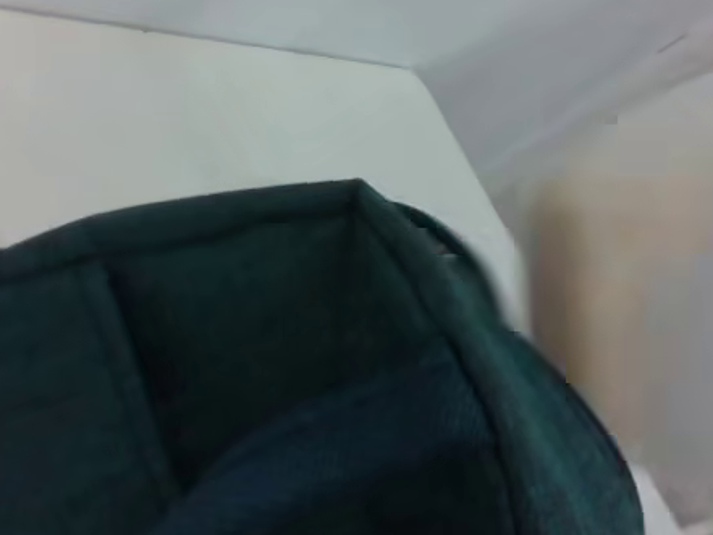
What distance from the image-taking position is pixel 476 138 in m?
1.20

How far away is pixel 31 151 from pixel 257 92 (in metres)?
0.22

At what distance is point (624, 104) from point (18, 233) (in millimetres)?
1144

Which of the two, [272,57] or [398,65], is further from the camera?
[398,65]

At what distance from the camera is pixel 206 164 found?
561 mm

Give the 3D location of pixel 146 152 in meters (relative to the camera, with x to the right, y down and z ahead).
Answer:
(-0.113, -0.062, 0.522)

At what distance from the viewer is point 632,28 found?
1.06 m

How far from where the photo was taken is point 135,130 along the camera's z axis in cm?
52.4

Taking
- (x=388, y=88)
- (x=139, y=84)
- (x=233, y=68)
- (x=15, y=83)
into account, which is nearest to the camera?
(x=15, y=83)

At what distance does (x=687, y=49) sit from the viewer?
4.166 ft

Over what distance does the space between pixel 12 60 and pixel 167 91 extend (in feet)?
0.35

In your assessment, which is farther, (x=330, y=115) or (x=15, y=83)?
(x=330, y=115)

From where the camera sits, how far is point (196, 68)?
599 mm

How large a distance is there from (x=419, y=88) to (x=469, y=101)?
0.613ft

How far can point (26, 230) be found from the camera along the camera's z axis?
0.43 m

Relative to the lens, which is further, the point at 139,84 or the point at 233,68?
the point at 233,68

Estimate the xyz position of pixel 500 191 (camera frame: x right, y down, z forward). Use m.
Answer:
(0.221, -0.118, 1.538)

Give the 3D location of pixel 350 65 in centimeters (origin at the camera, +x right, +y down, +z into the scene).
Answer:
(-0.5, -15.9, 77.2)

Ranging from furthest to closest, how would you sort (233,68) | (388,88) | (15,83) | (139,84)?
(388,88) > (233,68) > (139,84) > (15,83)

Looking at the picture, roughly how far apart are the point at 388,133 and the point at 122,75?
285 millimetres

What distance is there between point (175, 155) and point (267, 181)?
0.259 feet

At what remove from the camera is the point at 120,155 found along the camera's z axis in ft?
1.65

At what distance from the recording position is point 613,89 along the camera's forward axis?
1.29 metres
